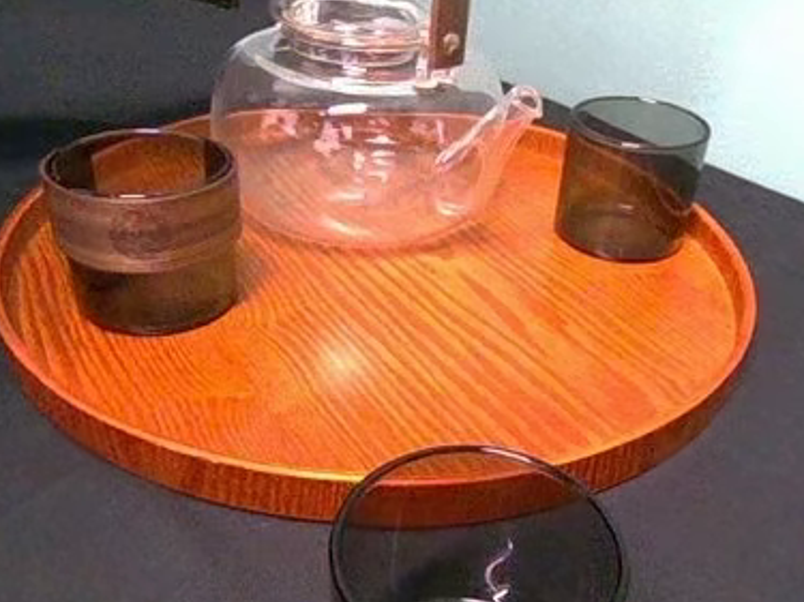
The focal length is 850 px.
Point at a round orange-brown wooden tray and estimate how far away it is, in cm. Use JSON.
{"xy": [352, 360], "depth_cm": 33.0}
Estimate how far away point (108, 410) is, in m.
0.292
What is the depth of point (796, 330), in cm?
38.3
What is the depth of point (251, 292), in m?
0.364
